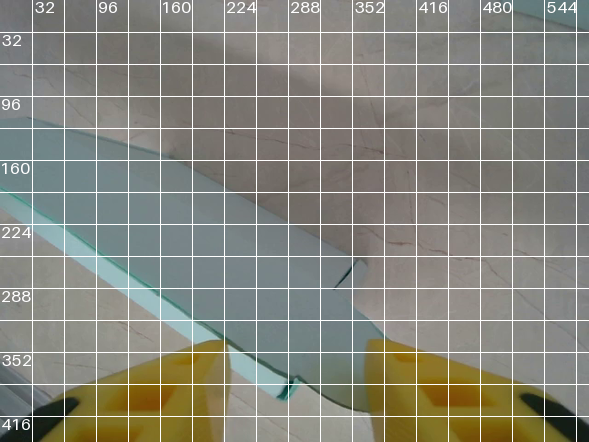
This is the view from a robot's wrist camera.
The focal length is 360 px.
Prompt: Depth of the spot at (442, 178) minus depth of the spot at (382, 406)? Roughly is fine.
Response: 12 cm.

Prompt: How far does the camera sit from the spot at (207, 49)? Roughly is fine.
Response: I'd say 24 cm.

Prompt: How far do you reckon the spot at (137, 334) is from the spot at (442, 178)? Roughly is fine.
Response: Straight line: 23 cm.

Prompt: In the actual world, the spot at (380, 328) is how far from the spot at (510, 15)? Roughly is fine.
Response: I'd say 18 cm.

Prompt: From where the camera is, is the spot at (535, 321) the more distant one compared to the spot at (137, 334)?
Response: nope

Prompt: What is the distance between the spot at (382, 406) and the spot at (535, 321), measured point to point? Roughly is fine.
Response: Approximately 16 cm.

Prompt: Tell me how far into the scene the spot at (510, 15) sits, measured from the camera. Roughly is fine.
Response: Around 19 cm.

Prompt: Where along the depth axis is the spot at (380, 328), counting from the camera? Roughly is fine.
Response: About 21 cm.

